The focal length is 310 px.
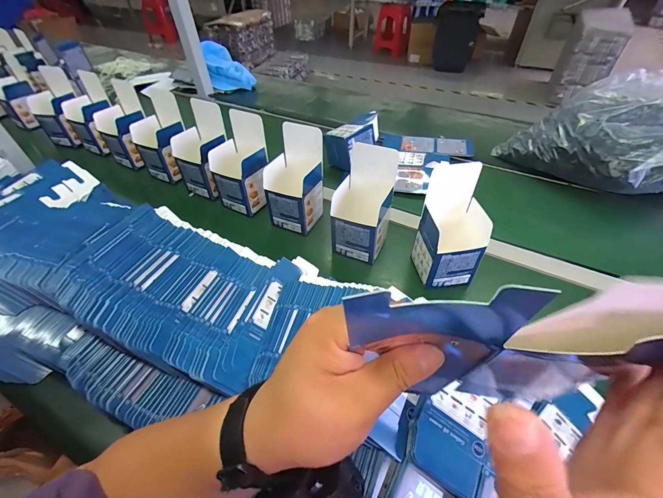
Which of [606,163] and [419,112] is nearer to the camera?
[606,163]

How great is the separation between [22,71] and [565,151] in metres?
1.575

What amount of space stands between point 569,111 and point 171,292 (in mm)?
845

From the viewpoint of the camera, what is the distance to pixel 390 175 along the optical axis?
513 millimetres

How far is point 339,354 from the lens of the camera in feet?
0.561

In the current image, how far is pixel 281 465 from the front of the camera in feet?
0.612

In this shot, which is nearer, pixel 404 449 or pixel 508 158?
pixel 404 449

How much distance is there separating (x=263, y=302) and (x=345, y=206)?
256mm

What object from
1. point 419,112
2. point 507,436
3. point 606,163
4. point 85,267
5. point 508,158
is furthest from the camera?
point 419,112

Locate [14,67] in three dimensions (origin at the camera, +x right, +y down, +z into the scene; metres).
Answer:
(-0.997, -0.572, 0.975)

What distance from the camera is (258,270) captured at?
1.422ft

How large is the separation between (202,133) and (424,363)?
2.371 feet

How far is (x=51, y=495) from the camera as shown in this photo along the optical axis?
0.231 m

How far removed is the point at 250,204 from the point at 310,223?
0.135 metres

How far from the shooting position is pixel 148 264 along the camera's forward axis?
405mm

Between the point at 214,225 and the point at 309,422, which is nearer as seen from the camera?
the point at 309,422

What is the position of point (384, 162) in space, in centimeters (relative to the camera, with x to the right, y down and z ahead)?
(8.6, -14.1, 50.7)

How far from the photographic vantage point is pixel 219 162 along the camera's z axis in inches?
25.54

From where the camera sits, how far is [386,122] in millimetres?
943

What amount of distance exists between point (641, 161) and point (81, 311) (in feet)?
3.004

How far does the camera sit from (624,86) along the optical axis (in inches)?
27.59

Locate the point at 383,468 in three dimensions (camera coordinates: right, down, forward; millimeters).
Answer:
(53, 223, 315)

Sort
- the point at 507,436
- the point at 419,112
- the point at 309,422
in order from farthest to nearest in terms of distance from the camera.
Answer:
the point at 419,112 → the point at 309,422 → the point at 507,436
